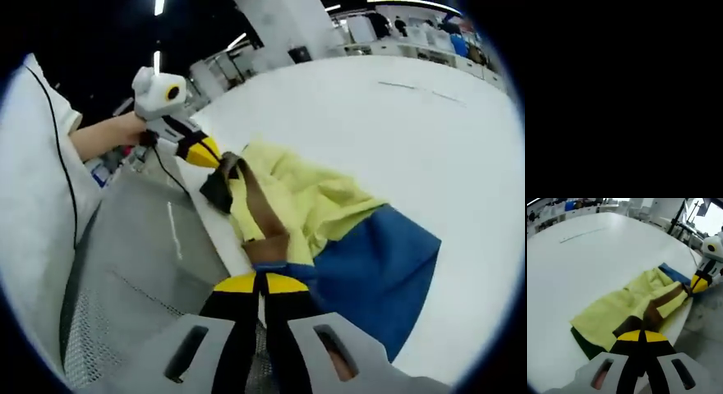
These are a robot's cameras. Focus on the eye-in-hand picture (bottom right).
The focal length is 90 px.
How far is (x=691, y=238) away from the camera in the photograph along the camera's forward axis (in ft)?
4.299

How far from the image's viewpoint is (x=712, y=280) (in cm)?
15.5

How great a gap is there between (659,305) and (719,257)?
212 mm

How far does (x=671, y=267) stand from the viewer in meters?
0.310

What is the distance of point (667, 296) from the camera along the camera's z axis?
174 mm

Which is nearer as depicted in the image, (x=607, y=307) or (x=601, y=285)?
(x=607, y=307)

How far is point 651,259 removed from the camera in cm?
31.6

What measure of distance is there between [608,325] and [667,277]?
198 millimetres

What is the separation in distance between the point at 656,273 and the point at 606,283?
14.0 cm

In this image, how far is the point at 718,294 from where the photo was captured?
0.601 feet

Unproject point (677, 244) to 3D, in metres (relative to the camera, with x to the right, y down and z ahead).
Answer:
(0.339, -0.352, 0.491)

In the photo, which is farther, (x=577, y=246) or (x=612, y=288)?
(x=577, y=246)

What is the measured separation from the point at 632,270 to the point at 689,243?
2.006 metres

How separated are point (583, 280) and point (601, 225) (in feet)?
1.563

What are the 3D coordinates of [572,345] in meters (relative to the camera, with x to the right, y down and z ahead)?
(-0.104, 0.093, 0.139)

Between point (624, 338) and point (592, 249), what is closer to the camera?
point (624, 338)

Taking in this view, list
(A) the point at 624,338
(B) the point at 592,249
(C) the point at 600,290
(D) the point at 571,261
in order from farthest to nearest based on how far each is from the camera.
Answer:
(B) the point at 592,249, (D) the point at 571,261, (C) the point at 600,290, (A) the point at 624,338

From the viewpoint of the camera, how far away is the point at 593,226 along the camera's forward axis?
0.443 meters

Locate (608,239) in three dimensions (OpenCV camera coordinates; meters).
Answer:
(-0.082, -0.242, 0.356)

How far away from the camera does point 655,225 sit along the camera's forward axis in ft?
11.191

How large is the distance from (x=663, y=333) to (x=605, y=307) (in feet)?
0.433

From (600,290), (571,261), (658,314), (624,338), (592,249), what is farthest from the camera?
(592,249)

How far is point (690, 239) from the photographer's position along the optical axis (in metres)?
1.340
